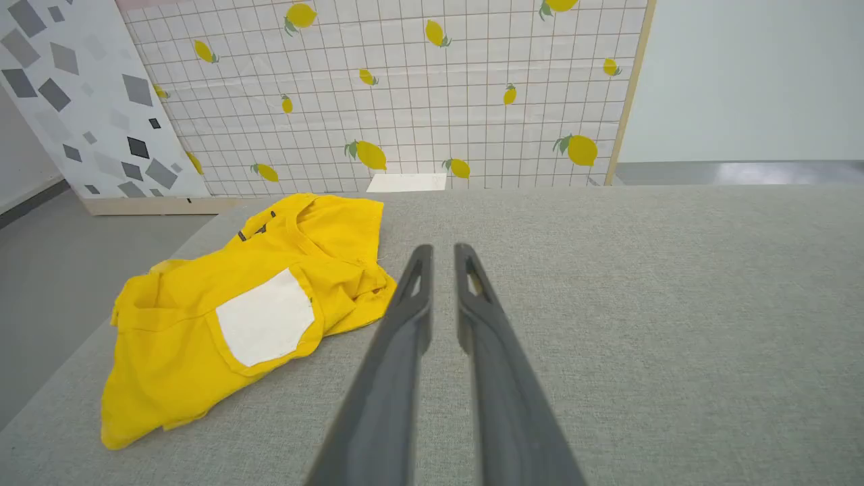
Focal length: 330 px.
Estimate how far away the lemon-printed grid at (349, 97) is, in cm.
88.4
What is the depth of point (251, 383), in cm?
22.2
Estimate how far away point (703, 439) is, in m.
0.178
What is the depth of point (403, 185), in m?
0.928
